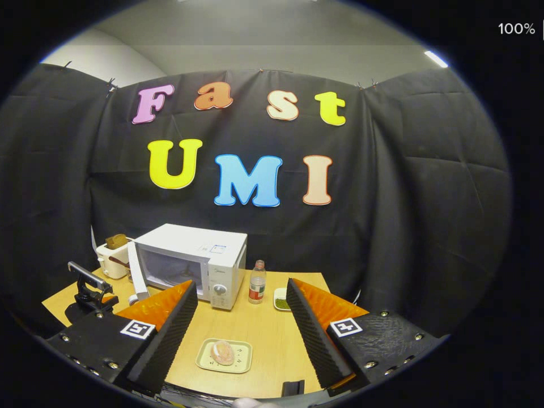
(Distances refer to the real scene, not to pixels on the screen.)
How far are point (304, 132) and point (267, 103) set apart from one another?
264 mm

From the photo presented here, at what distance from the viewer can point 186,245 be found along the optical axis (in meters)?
0.568

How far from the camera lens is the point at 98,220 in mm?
756

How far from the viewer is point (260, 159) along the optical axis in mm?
900

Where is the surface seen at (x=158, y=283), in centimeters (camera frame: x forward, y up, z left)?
(54.9, -36.1, 43.0)

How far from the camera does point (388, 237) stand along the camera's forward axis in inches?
28.82

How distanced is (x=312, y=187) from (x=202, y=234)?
60.7 cm

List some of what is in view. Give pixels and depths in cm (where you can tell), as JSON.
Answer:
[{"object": "bottle", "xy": [257, 281], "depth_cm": 58.4}, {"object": "microwave", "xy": [217, 255], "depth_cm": 53.8}, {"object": "wooden table", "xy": [268, 340], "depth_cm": 41.8}, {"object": "pinkish bun", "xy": [222, 352]}]

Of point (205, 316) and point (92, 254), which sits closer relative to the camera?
point (205, 316)

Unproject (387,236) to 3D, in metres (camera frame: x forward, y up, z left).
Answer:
(0.739, -0.169, -0.566)

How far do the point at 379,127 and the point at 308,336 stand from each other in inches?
42.63

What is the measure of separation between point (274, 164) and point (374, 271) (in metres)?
0.806

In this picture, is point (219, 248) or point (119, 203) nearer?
point (219, 248)

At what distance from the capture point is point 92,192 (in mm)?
719

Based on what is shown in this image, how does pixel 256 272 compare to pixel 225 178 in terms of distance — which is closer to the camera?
pixel 256 272

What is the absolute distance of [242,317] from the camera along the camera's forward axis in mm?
522

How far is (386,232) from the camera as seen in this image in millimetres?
745

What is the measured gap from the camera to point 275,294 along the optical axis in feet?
2.155
